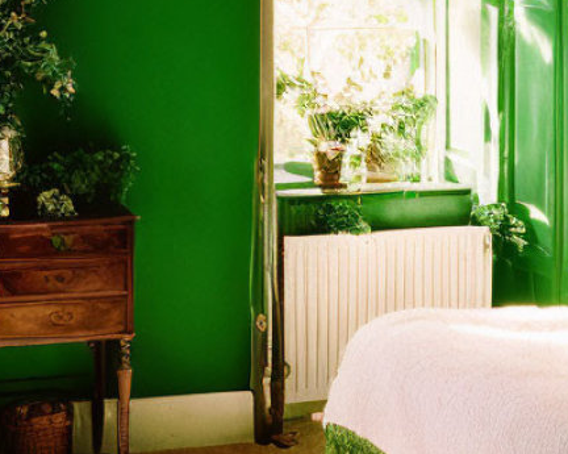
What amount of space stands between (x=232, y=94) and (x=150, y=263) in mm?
685

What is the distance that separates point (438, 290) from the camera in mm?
4964

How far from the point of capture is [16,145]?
13.3ft

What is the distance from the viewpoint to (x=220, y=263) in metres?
4.59

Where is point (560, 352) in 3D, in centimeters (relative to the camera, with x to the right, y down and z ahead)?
(67, 30, 299)

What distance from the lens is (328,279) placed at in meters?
4.80

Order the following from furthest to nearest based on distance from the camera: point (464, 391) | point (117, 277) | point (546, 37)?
point (546, 37), point (117, 277), point (464, 391)

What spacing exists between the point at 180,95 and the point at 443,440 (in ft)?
6.76

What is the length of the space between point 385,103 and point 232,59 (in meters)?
0.96

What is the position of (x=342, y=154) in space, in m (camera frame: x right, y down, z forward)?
(0.23, -0.29, 4.96)

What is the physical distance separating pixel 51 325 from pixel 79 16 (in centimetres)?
112

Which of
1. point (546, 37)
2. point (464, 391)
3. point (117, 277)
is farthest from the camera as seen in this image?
point (546, 37)

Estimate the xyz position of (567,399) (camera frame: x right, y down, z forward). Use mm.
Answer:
(589, 358, 2579)

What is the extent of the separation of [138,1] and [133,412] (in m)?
1.48

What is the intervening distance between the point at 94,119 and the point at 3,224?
680 millimetres

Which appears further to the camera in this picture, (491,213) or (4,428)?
(491,213)

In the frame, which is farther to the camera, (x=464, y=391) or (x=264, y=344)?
(x=264, y=344)

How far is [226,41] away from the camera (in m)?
4.51

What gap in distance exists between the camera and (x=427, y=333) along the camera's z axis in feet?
10.5

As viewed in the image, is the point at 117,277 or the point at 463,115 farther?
the point at 463,115

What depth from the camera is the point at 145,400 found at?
4.54 meters

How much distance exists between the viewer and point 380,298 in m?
4.89

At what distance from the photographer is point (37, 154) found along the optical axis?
434 cm
